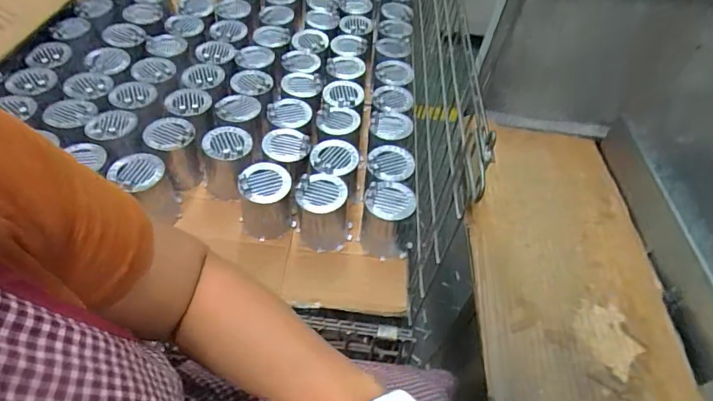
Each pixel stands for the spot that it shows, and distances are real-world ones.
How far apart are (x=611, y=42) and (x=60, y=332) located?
64.3cm

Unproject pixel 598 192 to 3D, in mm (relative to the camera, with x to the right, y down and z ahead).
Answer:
(308, -11, 562)

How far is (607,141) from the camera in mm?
625

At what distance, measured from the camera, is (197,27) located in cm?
106.6

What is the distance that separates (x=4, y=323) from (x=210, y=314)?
0.152 metres

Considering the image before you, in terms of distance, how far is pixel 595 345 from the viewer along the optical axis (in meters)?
0.422

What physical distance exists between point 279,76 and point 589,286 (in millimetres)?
752

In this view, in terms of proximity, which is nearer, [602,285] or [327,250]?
[602,285]

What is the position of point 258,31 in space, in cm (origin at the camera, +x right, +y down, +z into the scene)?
(-23.7, -40.8, 106.2)

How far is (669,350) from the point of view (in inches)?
16.48

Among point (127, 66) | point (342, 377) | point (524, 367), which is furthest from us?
point (127, 66)

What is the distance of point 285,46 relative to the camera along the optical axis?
3.333ft

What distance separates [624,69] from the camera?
0.601m

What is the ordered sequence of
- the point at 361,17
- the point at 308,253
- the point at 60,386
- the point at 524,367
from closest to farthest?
the point at 60,386, the point at 524,367, the point at 308,253, the point at 361,17

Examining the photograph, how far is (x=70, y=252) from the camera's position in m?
0.241

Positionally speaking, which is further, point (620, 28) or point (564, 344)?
point (620, 28)

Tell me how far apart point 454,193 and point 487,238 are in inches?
3.79

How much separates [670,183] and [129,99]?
2.888 feet

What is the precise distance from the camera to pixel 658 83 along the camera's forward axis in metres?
0.618

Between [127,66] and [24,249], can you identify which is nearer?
[24,249]

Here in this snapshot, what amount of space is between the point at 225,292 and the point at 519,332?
27.4cm

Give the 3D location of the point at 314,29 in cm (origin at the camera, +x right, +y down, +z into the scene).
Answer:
(-10.4, -42.2, 108.4)

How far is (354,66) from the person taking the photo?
3.180ft
